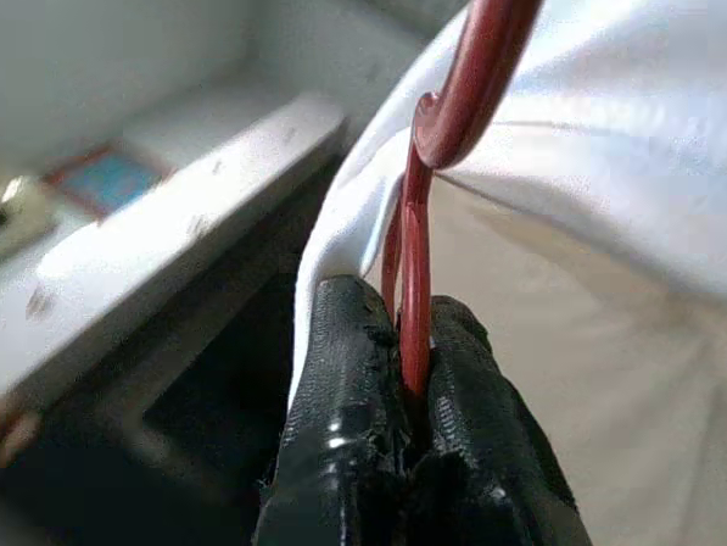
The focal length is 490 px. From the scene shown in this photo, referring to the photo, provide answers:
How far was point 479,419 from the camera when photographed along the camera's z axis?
60mm

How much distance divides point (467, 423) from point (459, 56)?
0.043 metres

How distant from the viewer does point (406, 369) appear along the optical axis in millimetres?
68

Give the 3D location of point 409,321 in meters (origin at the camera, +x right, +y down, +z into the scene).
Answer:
(0.007, 0.007, 0.071)

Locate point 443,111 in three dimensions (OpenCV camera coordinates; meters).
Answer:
(0.010, -0.019, 0.059)

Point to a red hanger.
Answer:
(435, 139)

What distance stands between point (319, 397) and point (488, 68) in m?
0.043

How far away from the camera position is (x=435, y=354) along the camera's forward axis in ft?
0.227

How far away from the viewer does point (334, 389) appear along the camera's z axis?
2.41 inches

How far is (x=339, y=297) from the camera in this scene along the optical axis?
0.255ft

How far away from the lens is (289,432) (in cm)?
6.1

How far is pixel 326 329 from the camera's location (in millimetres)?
72

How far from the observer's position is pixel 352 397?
0.060 meters
